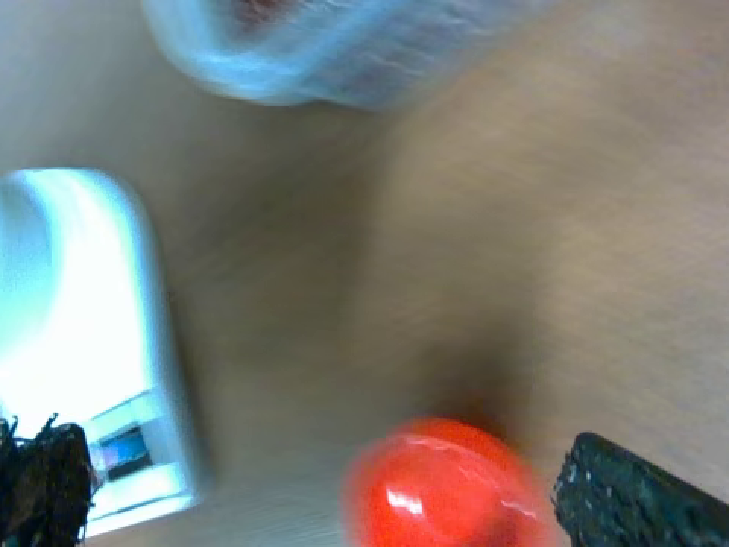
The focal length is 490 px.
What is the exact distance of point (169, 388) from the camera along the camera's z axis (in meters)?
0.25

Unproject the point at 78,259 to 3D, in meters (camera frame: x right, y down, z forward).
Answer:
(-0.153, -0.008, 0.253)

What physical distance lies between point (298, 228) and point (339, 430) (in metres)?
0.09

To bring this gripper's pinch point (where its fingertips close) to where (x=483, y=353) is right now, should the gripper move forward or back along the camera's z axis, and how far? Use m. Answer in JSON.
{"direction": "forward", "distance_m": 0.086}

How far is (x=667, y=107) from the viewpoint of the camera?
15.7 centimetres

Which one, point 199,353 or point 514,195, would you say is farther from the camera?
point 199,353

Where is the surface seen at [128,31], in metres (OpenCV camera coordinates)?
(-0.161, -0.165, 0.324)

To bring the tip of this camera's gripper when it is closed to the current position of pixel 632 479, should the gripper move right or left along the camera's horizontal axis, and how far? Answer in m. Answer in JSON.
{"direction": "right", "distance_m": 0.047}

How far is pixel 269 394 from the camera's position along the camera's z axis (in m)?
0.23

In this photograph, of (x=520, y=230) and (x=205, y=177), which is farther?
(x=205, y=177)

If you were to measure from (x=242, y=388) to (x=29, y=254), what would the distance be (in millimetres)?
122

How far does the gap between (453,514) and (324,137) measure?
16.2 cm

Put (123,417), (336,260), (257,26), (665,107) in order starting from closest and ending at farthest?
(665,107)
(257,26)
(336,260)
(123,417)

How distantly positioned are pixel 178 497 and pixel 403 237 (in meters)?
0.17

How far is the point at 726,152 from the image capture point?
5.86 inches

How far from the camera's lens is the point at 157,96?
29.9 centimetres

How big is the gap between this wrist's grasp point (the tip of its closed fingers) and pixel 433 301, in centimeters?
10.6

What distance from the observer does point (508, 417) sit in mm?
175

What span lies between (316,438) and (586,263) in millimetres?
131

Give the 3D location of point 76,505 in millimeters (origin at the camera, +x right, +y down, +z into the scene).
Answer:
(-53, 43, 87)

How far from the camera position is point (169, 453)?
0.788 feet

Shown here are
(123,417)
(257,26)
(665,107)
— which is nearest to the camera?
(665,107)

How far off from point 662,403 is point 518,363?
4.3 centimetres

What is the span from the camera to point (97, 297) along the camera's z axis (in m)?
0.26

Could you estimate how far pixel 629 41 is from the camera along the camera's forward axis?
6.46 inches

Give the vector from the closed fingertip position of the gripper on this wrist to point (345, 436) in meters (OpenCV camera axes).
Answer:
(-0.002, 0.034, 0.114)

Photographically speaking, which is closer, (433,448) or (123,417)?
(433,448)
